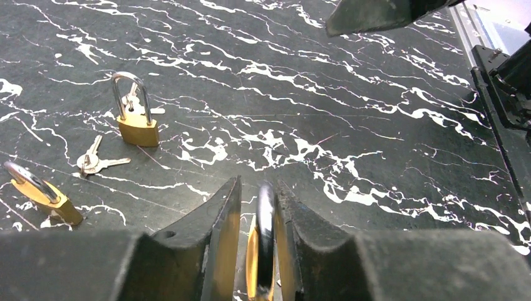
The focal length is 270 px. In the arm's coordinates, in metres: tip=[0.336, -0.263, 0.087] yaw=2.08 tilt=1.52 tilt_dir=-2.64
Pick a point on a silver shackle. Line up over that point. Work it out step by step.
Silver shackle: at (19, 172)
Where the gripper would land: (238, 232)
Offset right in the image: about -0.125 m
Offset up in the image: about 0.001 m
Image right, in the arm's axes = (cos(yaw), sin(yaw)) = (cos(2.08), sin(2.08)) = (-0.487, 0.873)
Image up, in the arm's axes = (-sin(yaw), cos(yaw)) = (-0.873, -0.487)
Move = offset right * image right + offset up * image up = -0.125 * (-0.487, 0.873) + 0.001 * (-0.873, -0.487) = (0.060, -0.110) m
Goal = tip + move = (0.336, -0.263) + (0.060, -0.110) = (0.396, -0.373) m
Length of the move = sqrt(0.060^2 + (-0.110)^2) = 0.125 m
Lined up to begin with (within 0.02 m)? 0.125 >= 0.02, so no
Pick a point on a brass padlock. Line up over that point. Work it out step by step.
Brass padlock: at (139, 126)
Where the gripper would land: (238, 232)
Offset right in the image: about -0.086 m
Offset up in the image: about 0.068 m
Image right, in the arm's axes = (cos(yaw), sin(yaw)) = (cos(2.08), sin(2.08)) = (-0.487, 0.873)
Image up, in the arm's axes = (-sin(yaw), cos(yaw)) = (-0.873, -0.487)
Move = offset right * image right + offset up * image up = -0.086 * (-0.487, 0.873) + 0.068 * (-0.873, -0.487) = (-0.017, -0.108) m
Goal = tip + move = (0.336, -0.263) + (-0.017, -0.108) = (0.319, -0.371) m
Length of the move = sqrt((-0.017)^2 + (-0.108)^2) = 0.109 m
Lined up to begin with (within 0.02 m)? 0.109 >= 0.02, so no
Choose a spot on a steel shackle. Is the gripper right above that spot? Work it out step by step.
Steel shackle: at (120, 74)
Where the gripper would land: (238, 232)
Offset right in the image: about -0.124 m
Offset up in the image: about 0.141 m
Image right, in the arm's axes = (cos(yaw), sin(yaw)) = (cos(2.08), sin(2.08)) = (-0.487, 0.873)
Image up, in the arm's axes = (-sin(yaw), cos(yaw)) = (-0.873, -0.487)
Move = offset right * image right + offset up * image up = -0.124 * (-0.487, 0.873) + 0.141 * (-0.873, -0.487) = (-0.063, -0.177) m
Goal = tip + move = (0.336, -0.263) + (-0.063, -0.177) = (0.273, -0.440) m
Length of the move = sqrt((-0.063)^2 + (-0.177)^2) = 0.188 m
Lined up (within 0.02 m)? 0.188 >= 0.02, so no
